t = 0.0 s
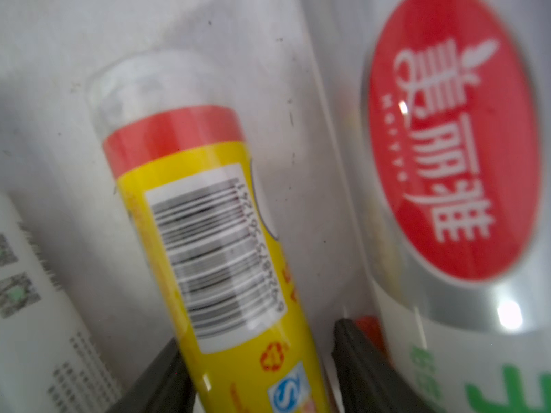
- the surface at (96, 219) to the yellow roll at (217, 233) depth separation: 3.0 centimeters.
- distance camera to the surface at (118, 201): 8.9 centimeters.
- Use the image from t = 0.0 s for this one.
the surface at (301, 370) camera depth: 6.6 centimeters.
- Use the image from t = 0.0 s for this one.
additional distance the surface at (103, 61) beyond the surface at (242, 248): 2.2 centimeters.
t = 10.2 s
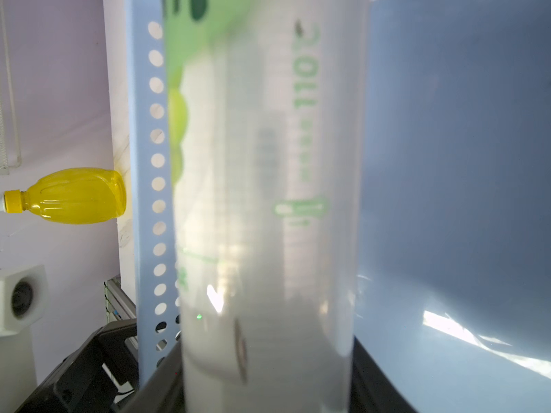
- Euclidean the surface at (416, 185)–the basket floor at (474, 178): 2.2 centimeters.
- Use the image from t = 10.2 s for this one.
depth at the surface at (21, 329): 12.9 centimeters.
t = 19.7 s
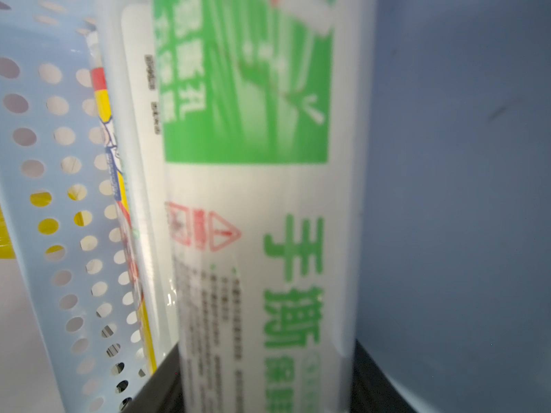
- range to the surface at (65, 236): 13.2 centimeters.
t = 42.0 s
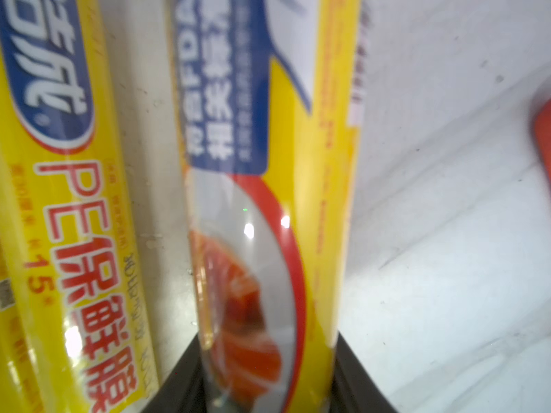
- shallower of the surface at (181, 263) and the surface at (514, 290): The surface at (181, 263).
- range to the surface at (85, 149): 7.6 centimeters.
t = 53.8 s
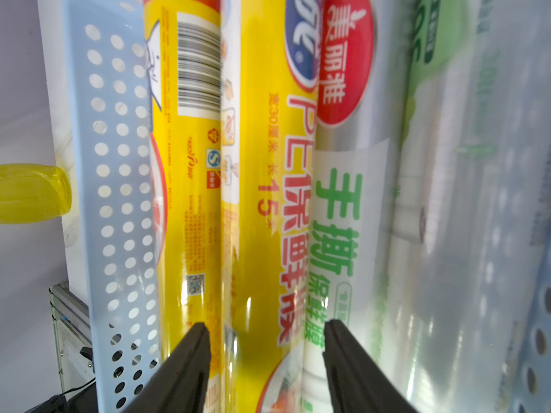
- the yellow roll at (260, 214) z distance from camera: 9.4 centimeters.
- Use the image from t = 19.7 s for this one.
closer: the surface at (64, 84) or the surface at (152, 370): The surface at (64, 84).
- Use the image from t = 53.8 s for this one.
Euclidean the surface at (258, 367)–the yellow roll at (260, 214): 6.3 centimeters.
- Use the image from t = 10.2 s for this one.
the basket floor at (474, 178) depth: 10.8 centimeters.
